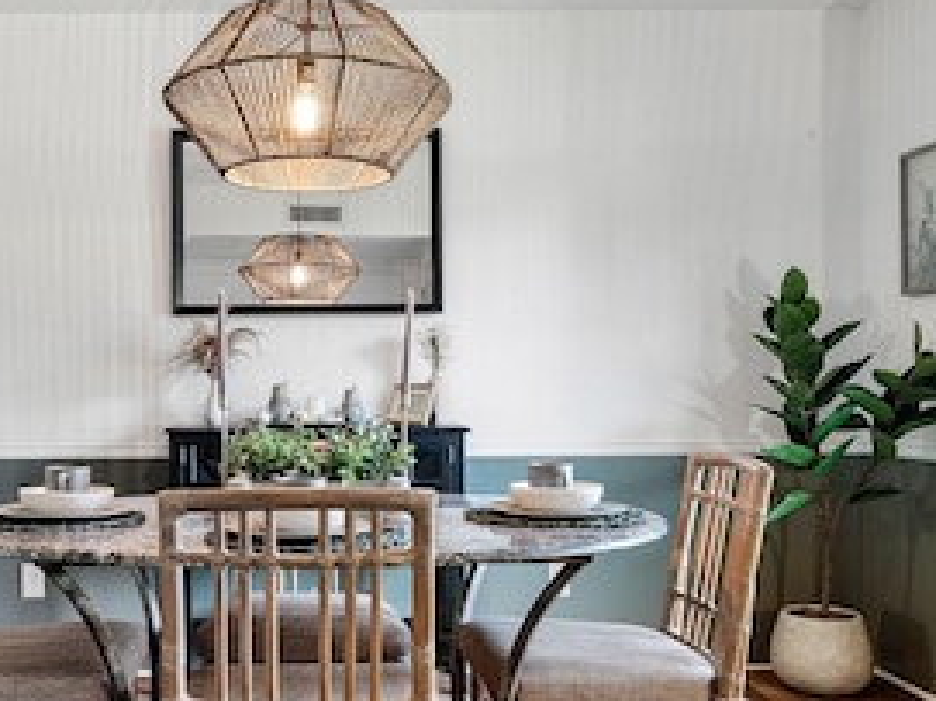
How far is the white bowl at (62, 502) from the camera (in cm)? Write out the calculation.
Opposite edges: (17, 501), (118, 501)
Actual size ~ 20.2 cm
Size in pixels = 118 - 17 = 101 px
Focal length ~ 1090 px
Depth = focal length * actual size / size in pixels = 1090 * 20.2 / 101 = 218.0 cm
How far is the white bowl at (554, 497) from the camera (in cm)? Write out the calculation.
Opposite edges: (505, 500), (603, 498)
Actual size ~ 19.8 cm
Size in pixels = sqrt((603 - 505)**2 + (500 - 498)**2) = 98 px
Depth = focal length * actual size / size in pixels = 1090 * 19.8 / 98 = 220.2 cm
